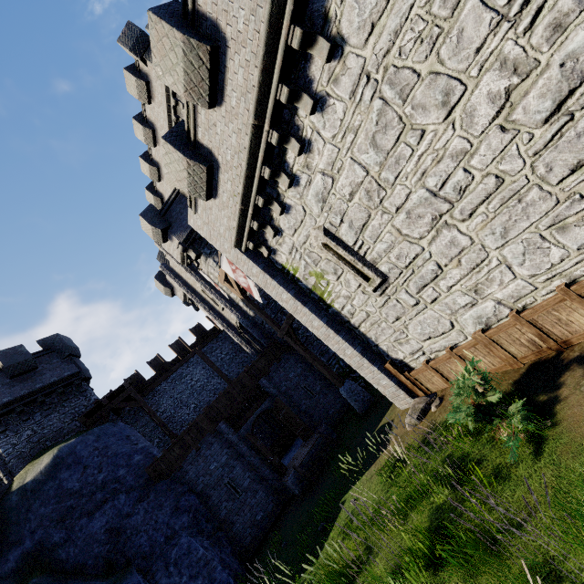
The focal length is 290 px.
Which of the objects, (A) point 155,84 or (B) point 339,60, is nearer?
(B) point 339,60

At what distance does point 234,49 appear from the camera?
20.9 feet

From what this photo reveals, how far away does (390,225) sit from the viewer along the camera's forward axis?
6.98 m

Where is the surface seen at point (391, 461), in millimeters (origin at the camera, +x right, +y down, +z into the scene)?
(2605, 4454, 7684)

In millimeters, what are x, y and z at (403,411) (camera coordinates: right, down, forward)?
(3759, 4036, 9820)

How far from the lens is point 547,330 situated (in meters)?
5.93

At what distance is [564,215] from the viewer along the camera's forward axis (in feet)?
16.0

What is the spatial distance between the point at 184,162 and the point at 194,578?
14082 millimetres

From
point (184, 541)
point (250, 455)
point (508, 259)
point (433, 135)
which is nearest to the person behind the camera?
point (433, 135)

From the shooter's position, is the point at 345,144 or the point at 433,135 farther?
the point at 345,144

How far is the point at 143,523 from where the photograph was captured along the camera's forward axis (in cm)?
1140

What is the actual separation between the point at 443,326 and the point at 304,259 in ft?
14.8

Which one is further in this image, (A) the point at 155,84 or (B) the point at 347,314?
(A) the point at 155,84

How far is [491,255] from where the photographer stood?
19.5 feet

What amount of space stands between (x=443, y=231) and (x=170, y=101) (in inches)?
748

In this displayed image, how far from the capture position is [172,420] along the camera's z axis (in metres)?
20.4

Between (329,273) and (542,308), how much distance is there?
5.17 meters

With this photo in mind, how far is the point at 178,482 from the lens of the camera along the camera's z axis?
13047 millimetres

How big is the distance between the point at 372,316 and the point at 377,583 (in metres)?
5.99

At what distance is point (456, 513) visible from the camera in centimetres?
508

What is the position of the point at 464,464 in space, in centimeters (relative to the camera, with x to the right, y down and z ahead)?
(338, 340, 573)

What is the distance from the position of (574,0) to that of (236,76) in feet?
19.2

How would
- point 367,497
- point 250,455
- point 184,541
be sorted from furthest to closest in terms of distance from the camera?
1. point 250,455
2. point 184,541
3. point 367,497
